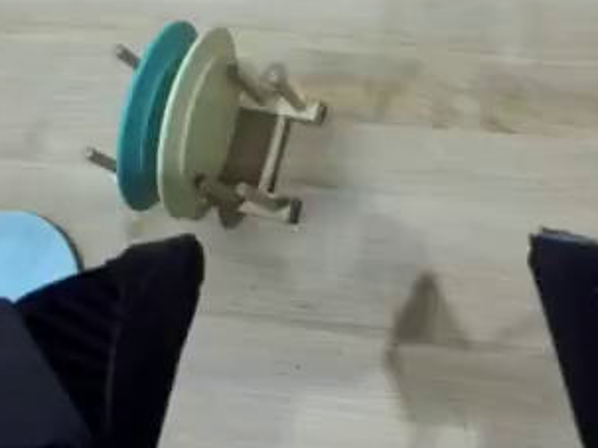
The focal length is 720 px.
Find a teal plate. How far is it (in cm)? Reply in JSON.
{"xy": [166, 52], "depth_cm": 39.1}
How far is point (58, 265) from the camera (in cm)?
49.1
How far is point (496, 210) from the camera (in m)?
0.452
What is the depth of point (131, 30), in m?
0.523
